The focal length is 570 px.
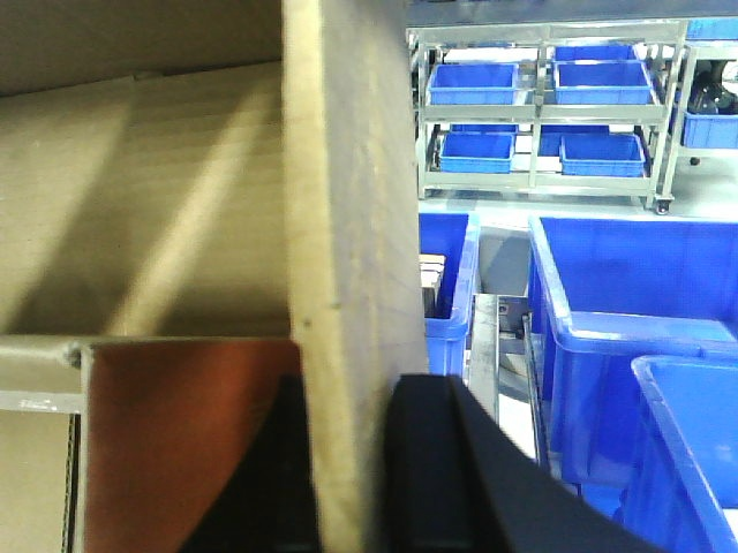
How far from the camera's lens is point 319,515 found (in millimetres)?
73

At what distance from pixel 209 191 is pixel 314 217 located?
237 millimetres

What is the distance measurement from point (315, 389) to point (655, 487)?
0.45m

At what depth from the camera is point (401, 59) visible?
16.3 centimetres

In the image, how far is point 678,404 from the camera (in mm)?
496

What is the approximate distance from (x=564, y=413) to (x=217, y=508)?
549 mm

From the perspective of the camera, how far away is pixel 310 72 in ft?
0.26

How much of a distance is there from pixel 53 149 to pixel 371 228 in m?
0.29

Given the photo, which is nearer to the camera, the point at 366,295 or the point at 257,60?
the point at 366,295

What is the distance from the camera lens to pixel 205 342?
15.2cm

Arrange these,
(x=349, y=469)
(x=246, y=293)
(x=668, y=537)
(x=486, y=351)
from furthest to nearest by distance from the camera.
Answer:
(x=486, y=351), (x=668, y=537), (x=246, y=293), (x=349, y=469)

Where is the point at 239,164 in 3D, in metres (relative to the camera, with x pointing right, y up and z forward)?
(-0.068, 0.050, 0.301)

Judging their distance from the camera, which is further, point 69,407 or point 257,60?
point 257,60

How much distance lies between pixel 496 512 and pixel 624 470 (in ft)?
1.91

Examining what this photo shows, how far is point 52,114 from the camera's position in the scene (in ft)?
1.09

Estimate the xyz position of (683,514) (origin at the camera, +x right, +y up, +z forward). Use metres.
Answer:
(0.199, -0.163, 0.365)

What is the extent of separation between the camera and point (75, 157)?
0.32m

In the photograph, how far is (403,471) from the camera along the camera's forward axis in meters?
0.08

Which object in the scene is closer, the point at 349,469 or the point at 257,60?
the point at 349,469

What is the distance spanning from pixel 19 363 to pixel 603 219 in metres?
0.90

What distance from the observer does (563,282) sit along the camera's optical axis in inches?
36.74

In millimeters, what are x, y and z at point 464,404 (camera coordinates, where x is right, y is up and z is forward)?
(16, -25, 97)

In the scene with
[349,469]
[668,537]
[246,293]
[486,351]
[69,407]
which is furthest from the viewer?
[486,351]
